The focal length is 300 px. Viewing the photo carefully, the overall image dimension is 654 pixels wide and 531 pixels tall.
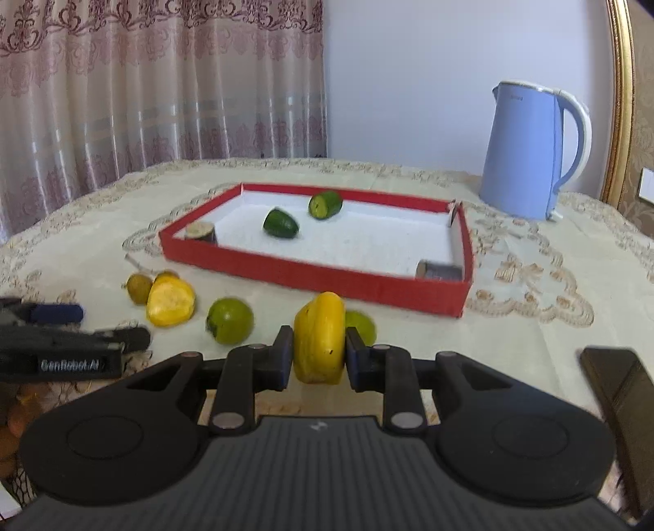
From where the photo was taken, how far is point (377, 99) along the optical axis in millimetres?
1192

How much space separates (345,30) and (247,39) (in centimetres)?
46.5

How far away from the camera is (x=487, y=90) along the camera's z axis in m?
0.914

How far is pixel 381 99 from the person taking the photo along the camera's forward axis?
1182 millimetres

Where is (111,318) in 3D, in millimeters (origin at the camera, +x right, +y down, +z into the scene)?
(-187, 55, 228)

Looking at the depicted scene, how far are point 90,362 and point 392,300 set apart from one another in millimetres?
222

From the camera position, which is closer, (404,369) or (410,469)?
(410,469)

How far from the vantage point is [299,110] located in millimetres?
1309

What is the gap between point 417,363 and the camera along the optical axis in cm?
8.9

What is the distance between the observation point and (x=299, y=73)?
1.224 meters

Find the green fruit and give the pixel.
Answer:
(362,325)

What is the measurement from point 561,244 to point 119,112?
3.897 feet

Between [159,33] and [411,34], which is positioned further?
[411,34]

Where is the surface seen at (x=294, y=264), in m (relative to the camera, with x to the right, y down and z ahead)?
(-0.019, 0.005, 0.253)

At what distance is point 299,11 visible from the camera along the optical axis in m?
1.055

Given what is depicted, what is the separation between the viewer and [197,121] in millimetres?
1014

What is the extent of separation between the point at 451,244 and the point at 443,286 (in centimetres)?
13.8
